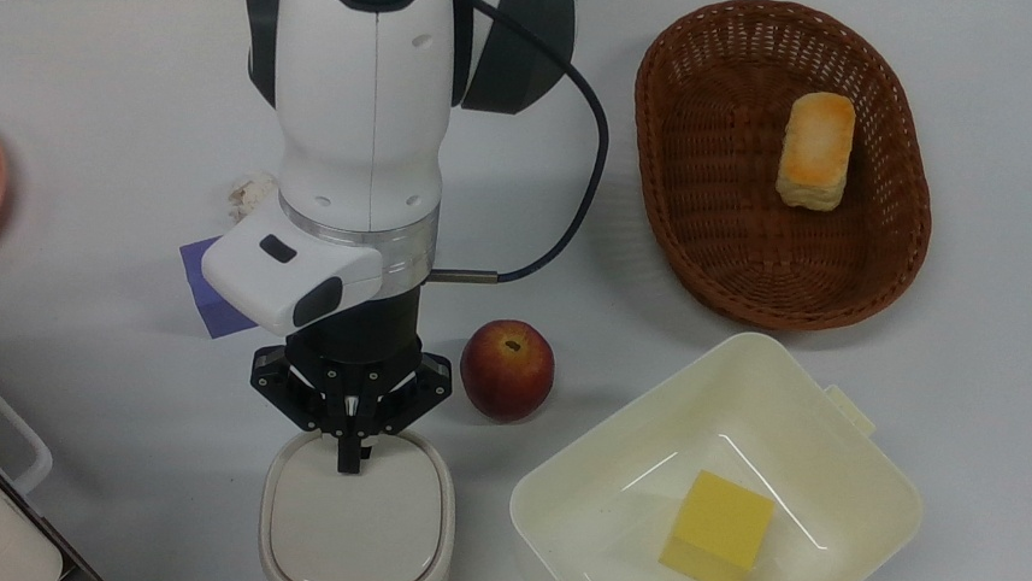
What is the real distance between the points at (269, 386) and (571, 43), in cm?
27.1
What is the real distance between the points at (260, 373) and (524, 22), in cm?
26.0
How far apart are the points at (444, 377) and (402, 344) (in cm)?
5.7
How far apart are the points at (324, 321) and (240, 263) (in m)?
0.07
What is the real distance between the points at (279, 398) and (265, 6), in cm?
24.0
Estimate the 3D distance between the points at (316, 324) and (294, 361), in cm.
5.5
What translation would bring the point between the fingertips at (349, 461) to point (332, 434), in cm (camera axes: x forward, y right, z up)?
-3.9, -0.7, 2.0
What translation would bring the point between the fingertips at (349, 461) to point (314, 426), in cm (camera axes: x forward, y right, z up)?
-4.4, -1.8, 2.6
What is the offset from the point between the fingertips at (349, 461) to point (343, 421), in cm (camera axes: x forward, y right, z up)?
-4.7, 0.1, 2.9
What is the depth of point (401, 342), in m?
0.63
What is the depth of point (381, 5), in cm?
46.8
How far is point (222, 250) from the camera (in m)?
0.56
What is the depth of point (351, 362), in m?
0.62
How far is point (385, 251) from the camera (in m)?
0.56
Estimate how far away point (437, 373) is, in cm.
67.3
